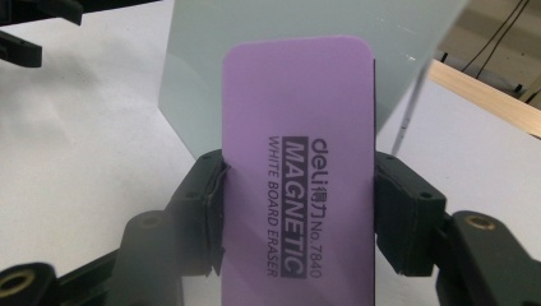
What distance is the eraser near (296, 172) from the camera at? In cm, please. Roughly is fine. approximately 8 cm
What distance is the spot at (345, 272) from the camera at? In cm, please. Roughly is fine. approximately 7 cm
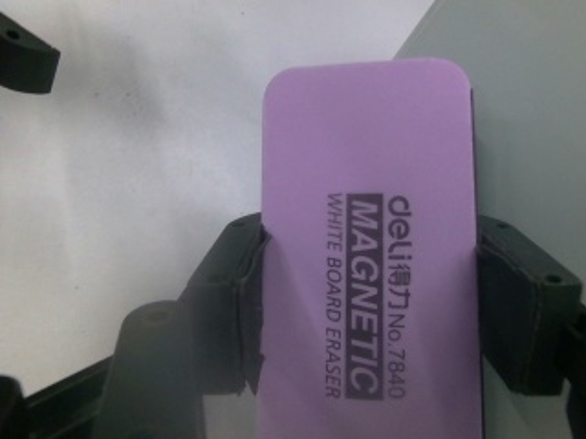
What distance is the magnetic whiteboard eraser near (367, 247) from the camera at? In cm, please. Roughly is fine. approximately 9 cm
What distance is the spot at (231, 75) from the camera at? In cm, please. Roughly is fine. approximately 26 cm
